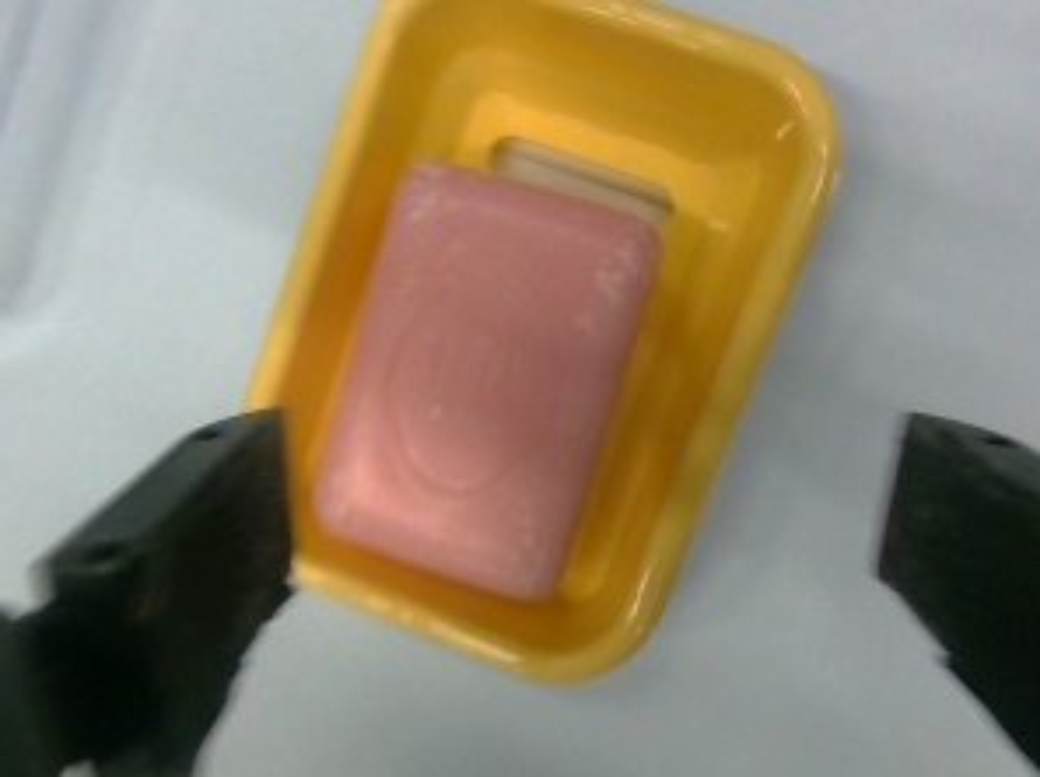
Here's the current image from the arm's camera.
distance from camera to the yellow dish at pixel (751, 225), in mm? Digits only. 152
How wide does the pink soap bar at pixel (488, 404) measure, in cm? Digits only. 5
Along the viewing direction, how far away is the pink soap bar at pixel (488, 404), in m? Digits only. 0.14
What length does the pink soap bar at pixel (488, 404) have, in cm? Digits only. 9
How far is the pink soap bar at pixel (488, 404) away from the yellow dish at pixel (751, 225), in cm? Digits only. 6
